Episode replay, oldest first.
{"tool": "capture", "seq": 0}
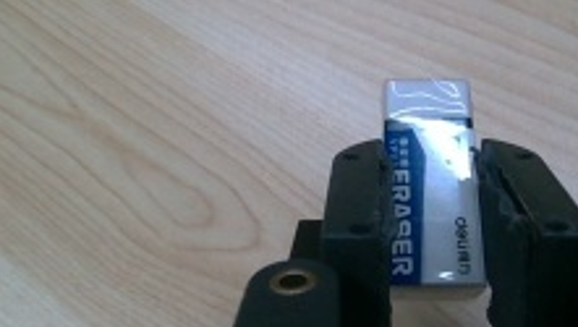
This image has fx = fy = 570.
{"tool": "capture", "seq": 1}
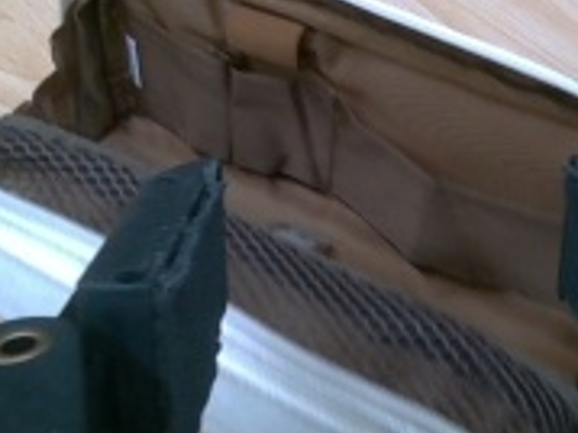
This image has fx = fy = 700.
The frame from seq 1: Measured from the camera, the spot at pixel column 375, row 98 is 8.2in away.
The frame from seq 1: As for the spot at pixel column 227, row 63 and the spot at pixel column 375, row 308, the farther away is the spot at pixel column 227, row 63.
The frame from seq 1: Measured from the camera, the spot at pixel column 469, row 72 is 7.3in away.
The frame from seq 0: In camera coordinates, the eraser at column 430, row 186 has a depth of 3.7in.
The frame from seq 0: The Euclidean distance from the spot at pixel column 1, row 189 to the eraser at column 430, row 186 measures 4.7in.
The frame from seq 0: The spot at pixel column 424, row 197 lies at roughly 3.7in from the camera.
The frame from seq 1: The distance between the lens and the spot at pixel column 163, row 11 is 9.0in.
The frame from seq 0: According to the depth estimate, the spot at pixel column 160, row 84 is 6.7in from the camera.
